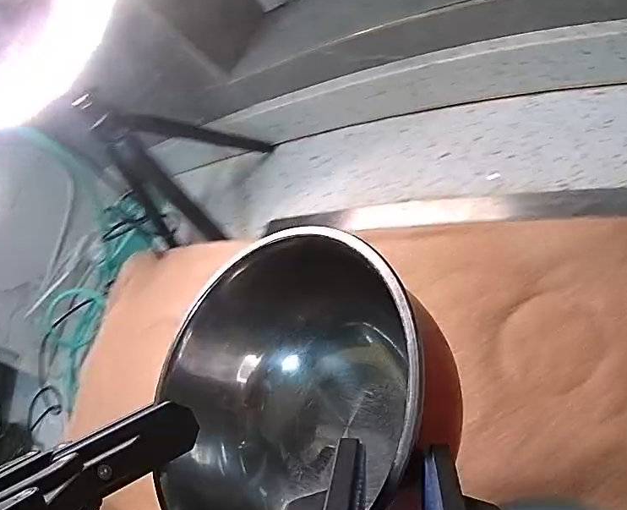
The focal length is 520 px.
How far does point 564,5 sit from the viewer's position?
0.949ft

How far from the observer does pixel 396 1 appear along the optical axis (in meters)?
0.382

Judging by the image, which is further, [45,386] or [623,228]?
[45,386]

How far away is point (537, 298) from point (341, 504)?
0.176 meters

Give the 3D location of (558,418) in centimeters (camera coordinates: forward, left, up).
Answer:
(19.4, -10.3, -6.8)

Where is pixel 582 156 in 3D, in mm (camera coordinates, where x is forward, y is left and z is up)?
(299, -170, 69)

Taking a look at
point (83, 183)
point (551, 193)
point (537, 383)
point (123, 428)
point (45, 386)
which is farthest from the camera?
point (83, 183)

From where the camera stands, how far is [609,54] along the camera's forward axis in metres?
0.293

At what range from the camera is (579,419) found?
189mm

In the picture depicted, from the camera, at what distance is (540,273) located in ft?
0.776

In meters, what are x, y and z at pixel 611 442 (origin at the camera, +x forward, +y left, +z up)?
(0.176, -0.120, -0.074)

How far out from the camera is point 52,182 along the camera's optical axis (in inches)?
27.08

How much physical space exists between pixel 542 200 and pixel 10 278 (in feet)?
2.153

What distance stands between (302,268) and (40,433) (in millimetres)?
578

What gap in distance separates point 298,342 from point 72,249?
2.083 feet

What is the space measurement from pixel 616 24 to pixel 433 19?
13.0 centimetres

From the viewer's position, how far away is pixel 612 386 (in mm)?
186

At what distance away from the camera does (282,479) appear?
0.534 feet

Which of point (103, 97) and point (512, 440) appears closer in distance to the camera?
point (512, 440)

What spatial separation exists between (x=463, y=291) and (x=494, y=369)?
0.048 meters

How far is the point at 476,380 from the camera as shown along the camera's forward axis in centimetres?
22.8

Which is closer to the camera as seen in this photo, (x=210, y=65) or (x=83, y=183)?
(x=210, y=65)

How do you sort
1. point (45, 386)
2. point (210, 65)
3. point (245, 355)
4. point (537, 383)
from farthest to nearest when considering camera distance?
point (45, 386), point (210, 65), point (537, 383), point (245, 355)
